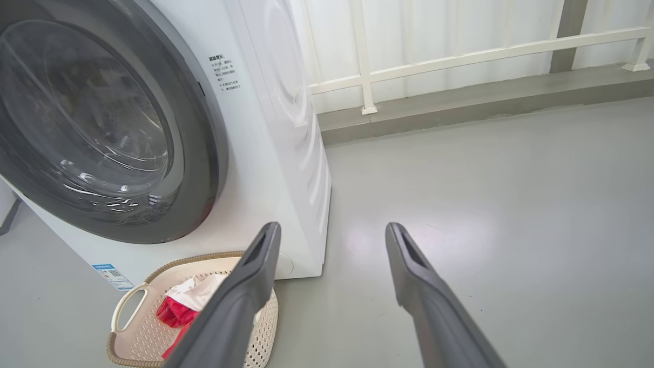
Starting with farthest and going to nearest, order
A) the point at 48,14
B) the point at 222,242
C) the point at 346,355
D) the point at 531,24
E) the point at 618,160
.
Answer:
the point at 531,24, the point at 618,160, the point at 222,242, the point at 346,355, the point at 48,14

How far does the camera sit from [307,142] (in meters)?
0.64

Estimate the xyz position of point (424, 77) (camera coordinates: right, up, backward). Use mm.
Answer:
(471, 518, -1294)

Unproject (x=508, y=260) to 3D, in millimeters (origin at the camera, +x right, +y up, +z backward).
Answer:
(387, -163, -565)

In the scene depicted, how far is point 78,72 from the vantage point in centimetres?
40.6

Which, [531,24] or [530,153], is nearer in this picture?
[530,153]

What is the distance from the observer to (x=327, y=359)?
475mm

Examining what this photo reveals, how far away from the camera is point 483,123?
1099 millimetres

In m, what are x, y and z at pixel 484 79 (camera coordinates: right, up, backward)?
(0.750, 0.500, -1.269)

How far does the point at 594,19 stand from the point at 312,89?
1182 mm

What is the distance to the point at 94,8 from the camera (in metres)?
0.30

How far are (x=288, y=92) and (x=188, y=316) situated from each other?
1.653 ft

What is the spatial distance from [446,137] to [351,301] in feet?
2.60

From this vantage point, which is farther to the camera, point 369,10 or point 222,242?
point 369,10

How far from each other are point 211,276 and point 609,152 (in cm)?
114.4

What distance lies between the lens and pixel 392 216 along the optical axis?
758 millimetres

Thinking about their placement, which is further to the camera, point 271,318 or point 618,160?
point 618,160

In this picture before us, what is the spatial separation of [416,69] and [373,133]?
32.6 centimetres

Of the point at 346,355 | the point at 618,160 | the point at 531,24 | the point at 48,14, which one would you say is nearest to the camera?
the point at 48,14

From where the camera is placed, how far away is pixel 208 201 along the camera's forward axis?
44.4cm

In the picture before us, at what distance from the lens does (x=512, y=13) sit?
42.29 inches

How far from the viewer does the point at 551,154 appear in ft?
2.72

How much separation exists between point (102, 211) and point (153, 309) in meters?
0.23
